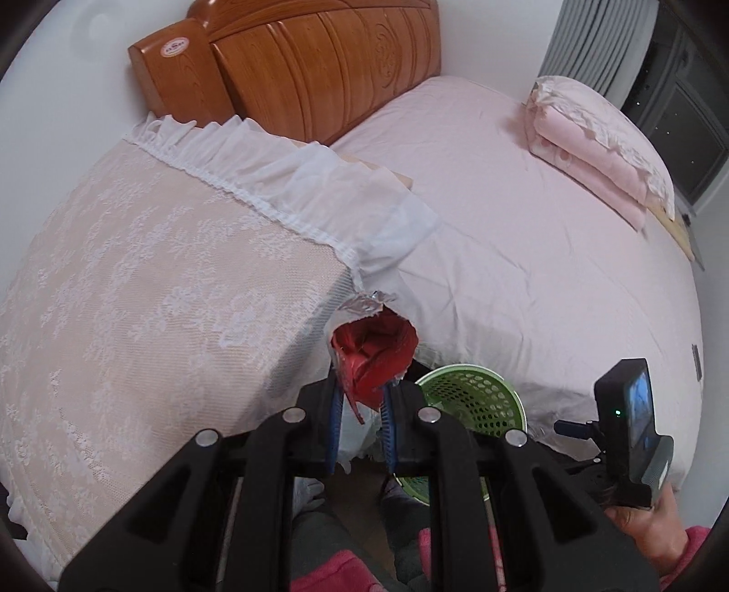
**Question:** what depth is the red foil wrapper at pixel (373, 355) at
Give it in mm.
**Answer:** about 97 mm

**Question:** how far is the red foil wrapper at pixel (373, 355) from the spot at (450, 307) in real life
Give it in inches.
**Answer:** about 19.2 in

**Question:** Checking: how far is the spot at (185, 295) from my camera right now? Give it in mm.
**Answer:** about 199 mm

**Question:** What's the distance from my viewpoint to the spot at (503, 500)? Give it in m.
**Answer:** about 0.047 m

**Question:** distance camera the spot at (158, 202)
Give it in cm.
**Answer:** about 25.3 cm

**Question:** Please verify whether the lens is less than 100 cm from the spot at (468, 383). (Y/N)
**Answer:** Y

